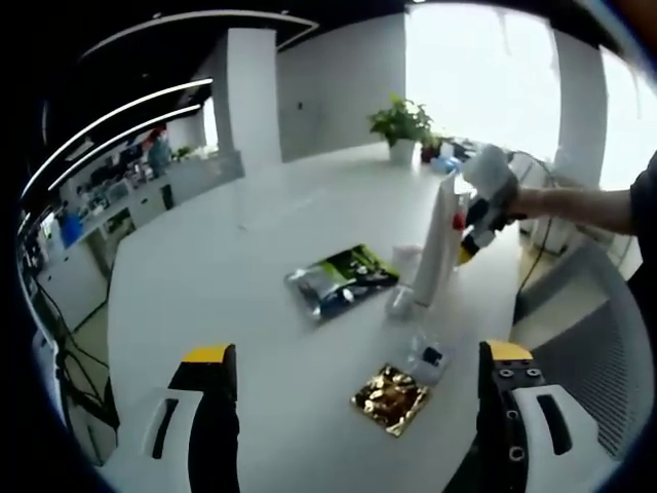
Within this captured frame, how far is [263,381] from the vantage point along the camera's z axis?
0.668 feet

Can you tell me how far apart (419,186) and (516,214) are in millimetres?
487

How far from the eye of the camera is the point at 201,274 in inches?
14.17

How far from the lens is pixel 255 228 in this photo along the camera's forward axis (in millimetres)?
499

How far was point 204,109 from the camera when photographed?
3.206 m

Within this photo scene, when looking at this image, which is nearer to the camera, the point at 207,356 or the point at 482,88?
the point at 207,356

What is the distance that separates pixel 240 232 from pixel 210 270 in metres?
0.146

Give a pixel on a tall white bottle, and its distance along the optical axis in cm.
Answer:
[433,252], 20.4 cm

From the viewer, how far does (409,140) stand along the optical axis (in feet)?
3.004

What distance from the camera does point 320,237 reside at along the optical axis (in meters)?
0.447

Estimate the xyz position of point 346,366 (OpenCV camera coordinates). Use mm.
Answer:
(-4, 127, 223)

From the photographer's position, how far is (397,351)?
0.234m

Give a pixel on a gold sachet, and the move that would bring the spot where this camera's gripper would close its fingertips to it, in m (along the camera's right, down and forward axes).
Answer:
(388,397), offset (0.043, 0.099, 0.062)

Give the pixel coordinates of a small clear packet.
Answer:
(424,356)

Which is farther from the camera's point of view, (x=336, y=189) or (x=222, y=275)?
(x=336, y=189)

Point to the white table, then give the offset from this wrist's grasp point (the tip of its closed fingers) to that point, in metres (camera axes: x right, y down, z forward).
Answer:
(226, 267), offset (-0.238, -0.022, 0.252)

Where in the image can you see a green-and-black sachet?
[339,279]

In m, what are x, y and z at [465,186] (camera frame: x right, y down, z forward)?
(0.452, -0.260, 0.738)

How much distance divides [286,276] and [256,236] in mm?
174

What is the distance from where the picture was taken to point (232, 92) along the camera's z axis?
170.1 centimetres

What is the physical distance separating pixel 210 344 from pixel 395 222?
17.24 inches

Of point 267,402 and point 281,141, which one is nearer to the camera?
point 267,402

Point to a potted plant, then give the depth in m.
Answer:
[402, 123], 0.891 m
